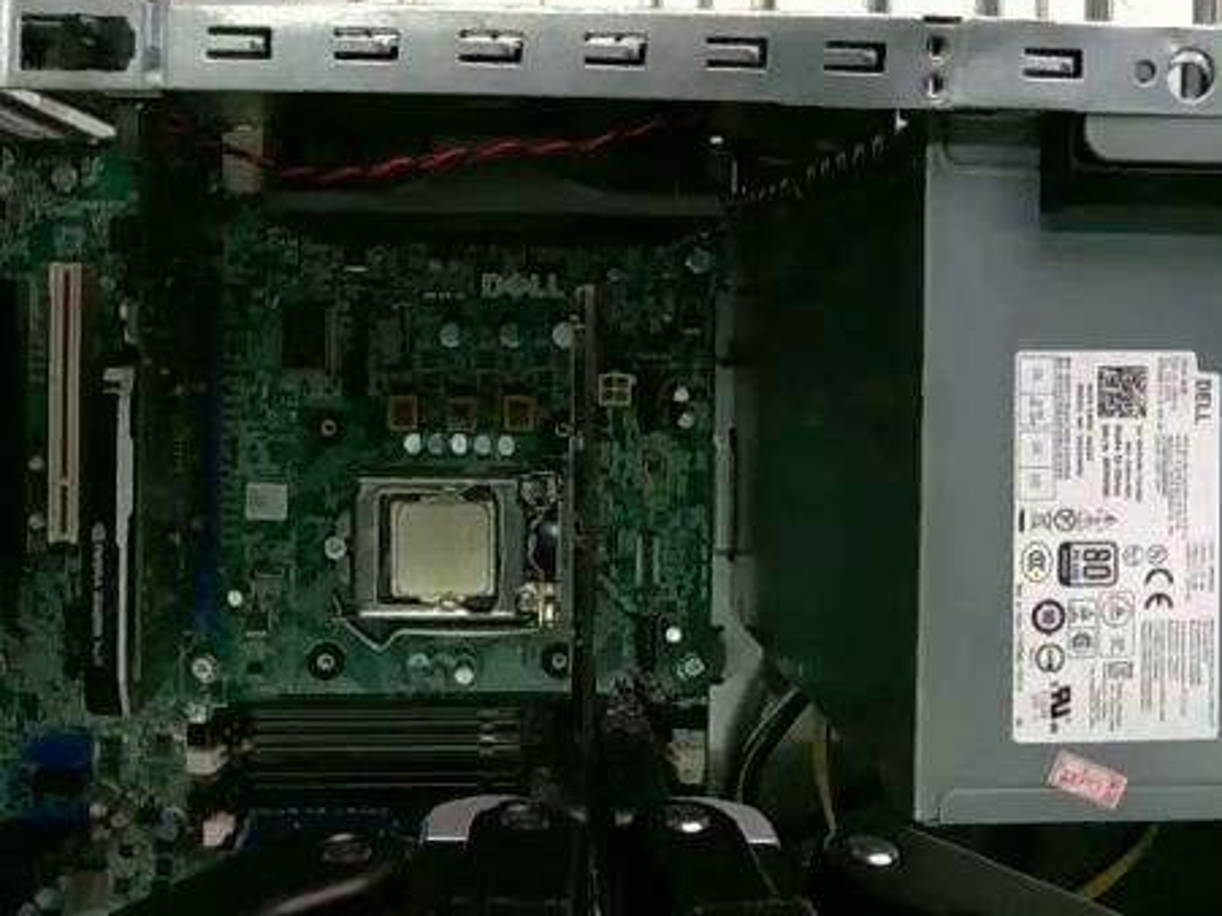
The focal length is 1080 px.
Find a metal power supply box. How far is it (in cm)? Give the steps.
Location: (1012, 429)
Opposite edges: (1023, 141), (1034, 819)
Size in pixels = sqrt((1034 - 1023)^2 + (819 - 141)^2) = 678 px
Real size ≈ 13.4 cm
Depth = focal length * real size / size in pixels = 1080 * 13.4 / 678 = 21.3 cm
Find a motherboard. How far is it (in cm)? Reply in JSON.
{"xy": [277, 491], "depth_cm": 34.4}
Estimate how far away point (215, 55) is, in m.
0.19
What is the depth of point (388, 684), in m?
0.35
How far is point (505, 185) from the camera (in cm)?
20.4
